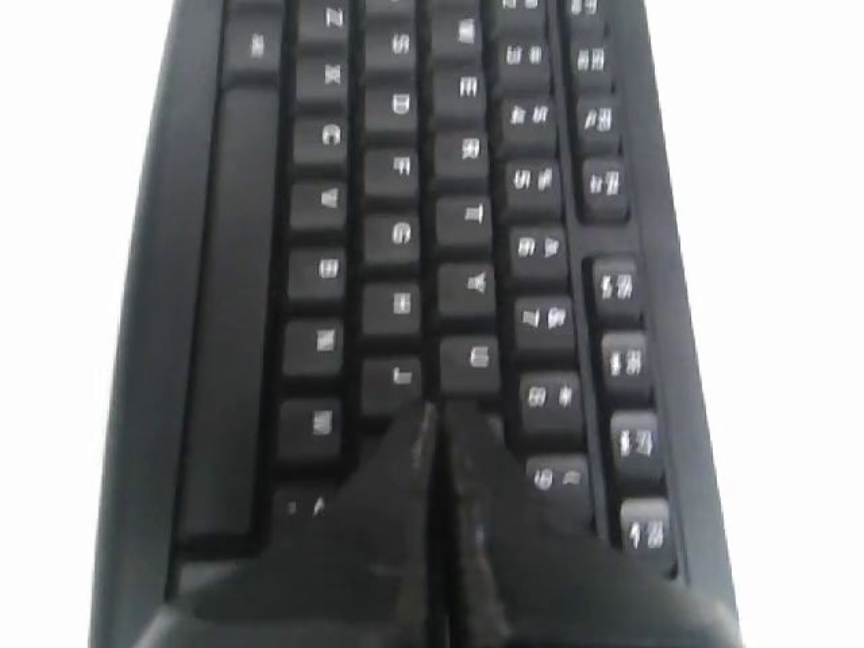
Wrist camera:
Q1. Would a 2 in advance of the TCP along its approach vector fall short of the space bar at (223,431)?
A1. no

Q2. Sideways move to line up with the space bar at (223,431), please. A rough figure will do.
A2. Maybe 2 in to the left.

